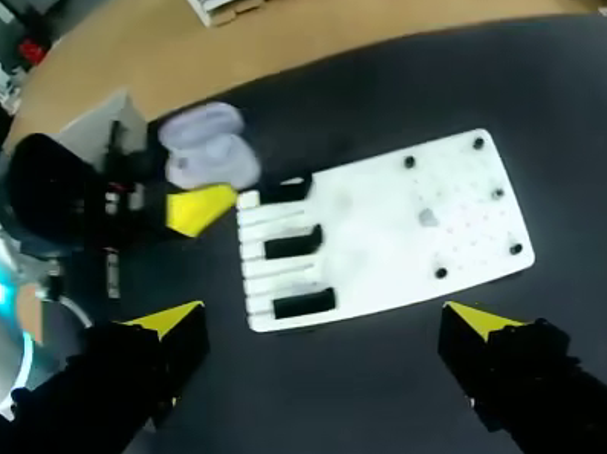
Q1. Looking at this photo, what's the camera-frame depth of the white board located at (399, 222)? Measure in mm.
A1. 319

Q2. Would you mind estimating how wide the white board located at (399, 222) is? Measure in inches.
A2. 6.1

